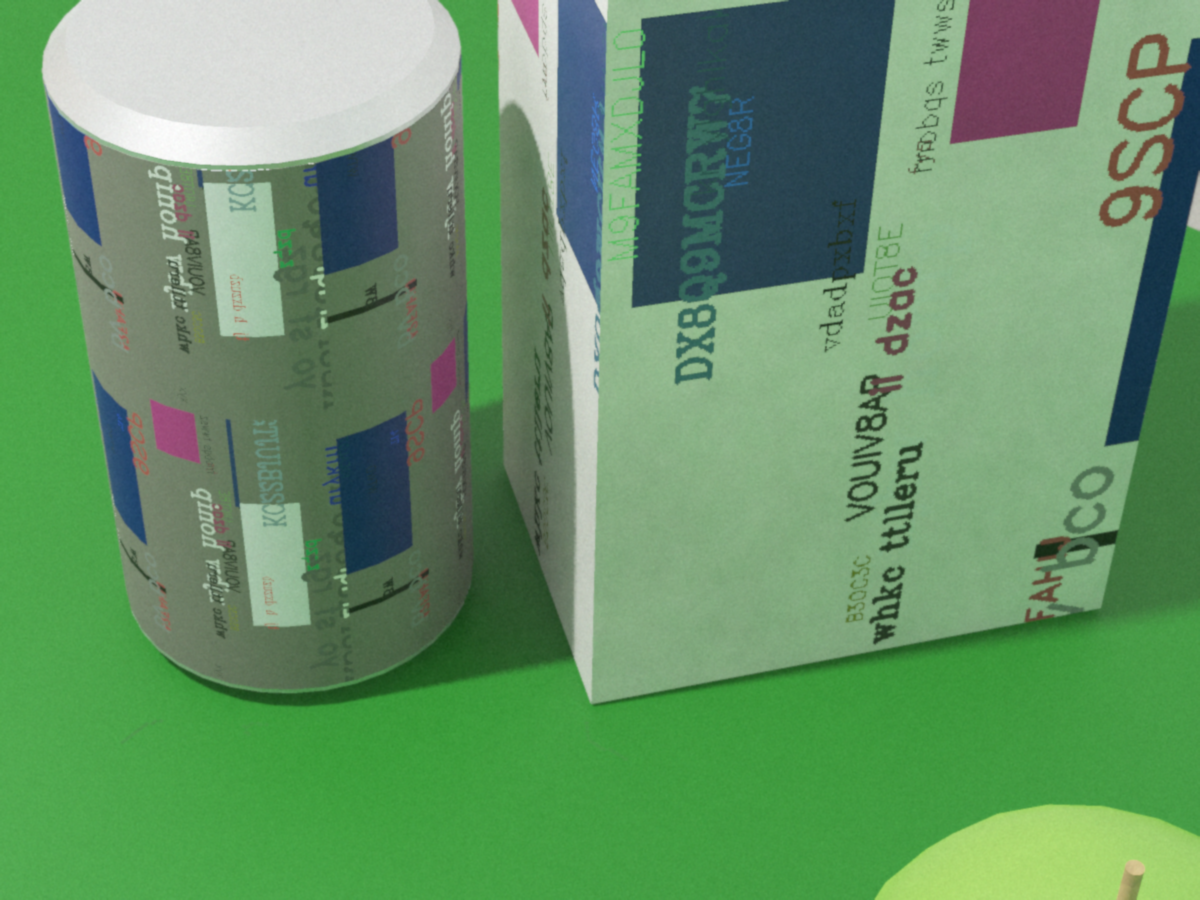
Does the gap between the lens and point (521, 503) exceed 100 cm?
no
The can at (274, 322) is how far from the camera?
35.9 cm
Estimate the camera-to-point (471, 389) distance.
48.7 cm
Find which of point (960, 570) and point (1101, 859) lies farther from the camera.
point (960, 570)
